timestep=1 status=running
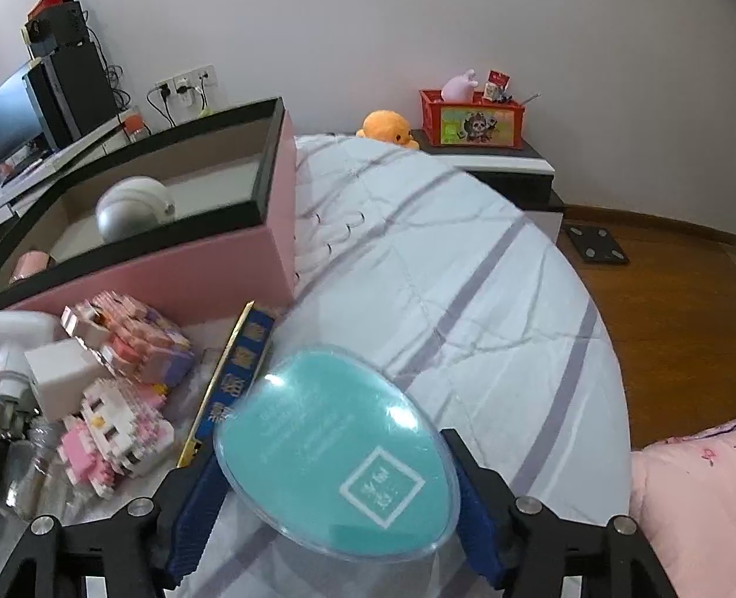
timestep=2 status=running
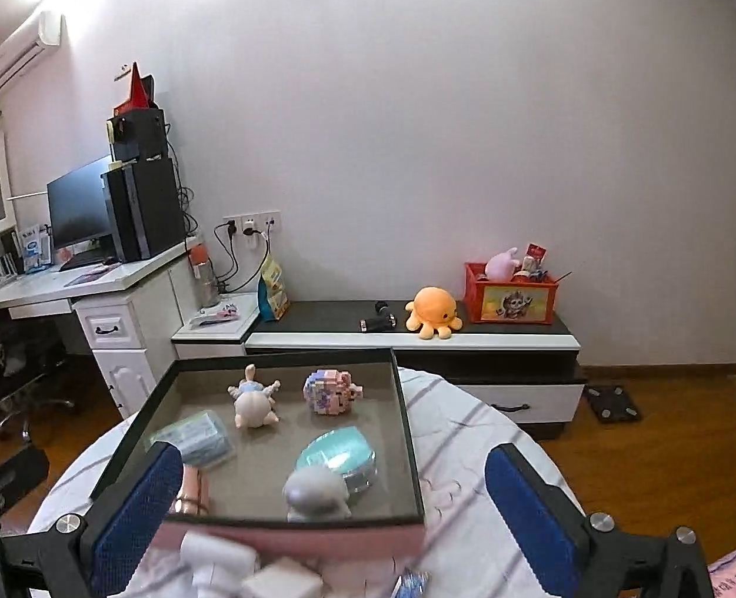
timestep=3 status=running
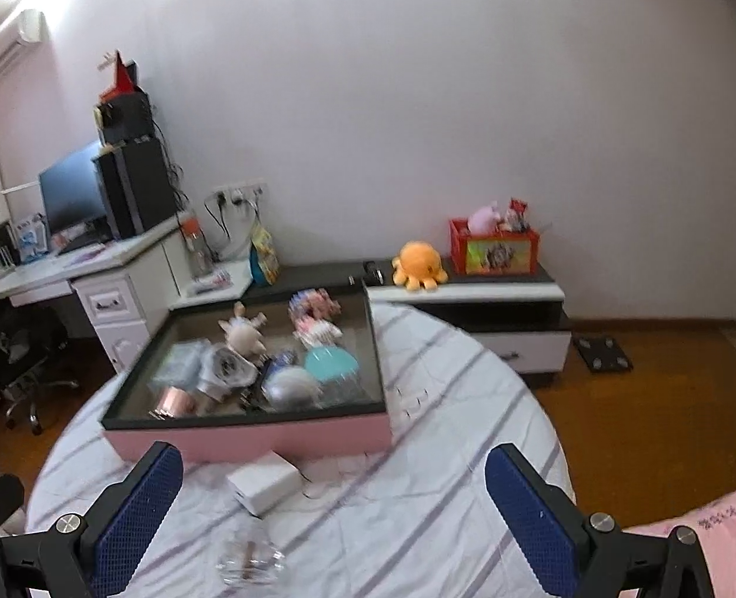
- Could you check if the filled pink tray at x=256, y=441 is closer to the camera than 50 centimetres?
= Yep.
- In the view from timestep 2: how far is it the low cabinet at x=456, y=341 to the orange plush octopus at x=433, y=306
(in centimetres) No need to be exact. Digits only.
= 14
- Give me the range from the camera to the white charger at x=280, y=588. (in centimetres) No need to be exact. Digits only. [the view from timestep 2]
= 18
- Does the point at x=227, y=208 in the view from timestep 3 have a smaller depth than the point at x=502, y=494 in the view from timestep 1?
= Nope.
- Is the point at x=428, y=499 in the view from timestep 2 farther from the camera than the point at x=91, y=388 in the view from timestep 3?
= Nope.
